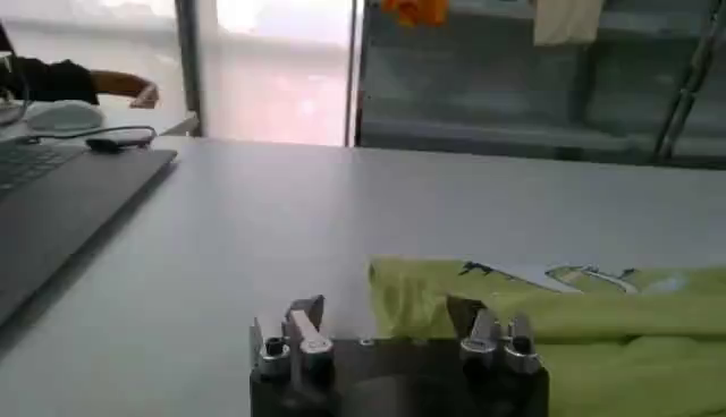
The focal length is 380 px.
Looking through the camera, the spot at pixel 464,100 is about 1.52 meters away.
When the spot at pixel 72,283 and the spot at pixel 167,48 are compared by camera distance, the farther is the spot at pixel 167,48.
From the lens, the spot at pixel 397,71 is about 1.46 meters away.
The straight-line distance between the spot at pixel 397,71 and the spot at pixel 338,203 is 1.18 meters.
The distance separating the spot at pixel 72,283 and the spot at pixel 167,48 is roughly 1.67 meters.
Checking the spot at pixel 81,290 against the spot at pixel 338,203, the one with less depth is the spot at pixel 81,290.
The spot at pixel 77,31 has a depth from the camera of 1.56 meters.
